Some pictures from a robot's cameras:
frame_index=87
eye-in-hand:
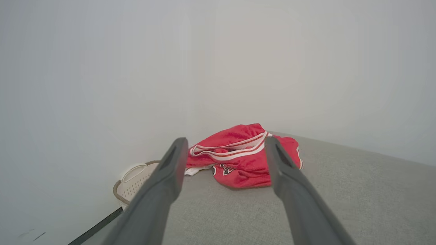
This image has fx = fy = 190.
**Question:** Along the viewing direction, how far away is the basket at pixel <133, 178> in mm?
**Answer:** 749 mm

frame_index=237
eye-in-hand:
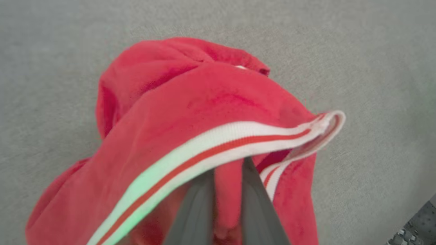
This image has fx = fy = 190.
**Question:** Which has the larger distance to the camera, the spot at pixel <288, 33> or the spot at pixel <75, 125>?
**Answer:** the spot at pixel <288, 33>

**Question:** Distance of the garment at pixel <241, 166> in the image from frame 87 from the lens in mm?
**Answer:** 364 mm

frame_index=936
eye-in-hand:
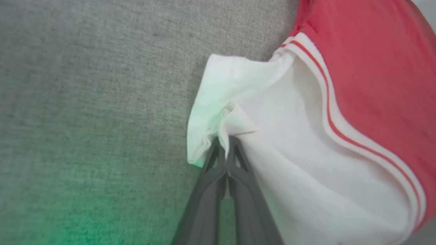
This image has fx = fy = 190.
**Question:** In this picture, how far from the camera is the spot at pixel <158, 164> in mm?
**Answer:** 84 mm

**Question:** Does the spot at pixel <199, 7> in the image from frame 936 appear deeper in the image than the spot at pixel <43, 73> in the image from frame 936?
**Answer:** yes

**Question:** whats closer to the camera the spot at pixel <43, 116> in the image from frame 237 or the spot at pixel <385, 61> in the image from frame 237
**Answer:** the spot at pixel <43, 116> in the image from frame 237

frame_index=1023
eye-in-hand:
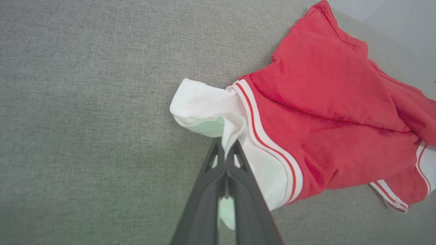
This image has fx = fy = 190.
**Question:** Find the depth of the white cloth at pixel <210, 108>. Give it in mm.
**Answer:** 148 mm

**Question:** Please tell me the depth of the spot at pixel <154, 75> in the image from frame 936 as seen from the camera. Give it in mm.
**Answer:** 85 mm

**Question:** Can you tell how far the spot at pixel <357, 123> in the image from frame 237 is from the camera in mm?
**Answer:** 221 mm

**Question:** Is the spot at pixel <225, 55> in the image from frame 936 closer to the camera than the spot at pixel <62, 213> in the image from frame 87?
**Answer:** yes

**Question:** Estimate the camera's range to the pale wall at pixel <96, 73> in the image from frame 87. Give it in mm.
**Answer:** 574 mm

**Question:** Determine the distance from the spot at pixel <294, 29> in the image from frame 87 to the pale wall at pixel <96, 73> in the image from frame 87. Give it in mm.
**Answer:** 621 mm

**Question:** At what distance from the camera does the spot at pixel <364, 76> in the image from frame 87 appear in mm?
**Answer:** 551 mm

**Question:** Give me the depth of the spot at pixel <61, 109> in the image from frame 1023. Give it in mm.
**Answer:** 140 mm

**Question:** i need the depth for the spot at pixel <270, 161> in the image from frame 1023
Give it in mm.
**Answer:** 127 mm

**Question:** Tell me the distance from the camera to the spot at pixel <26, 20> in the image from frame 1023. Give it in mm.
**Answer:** 155 mm

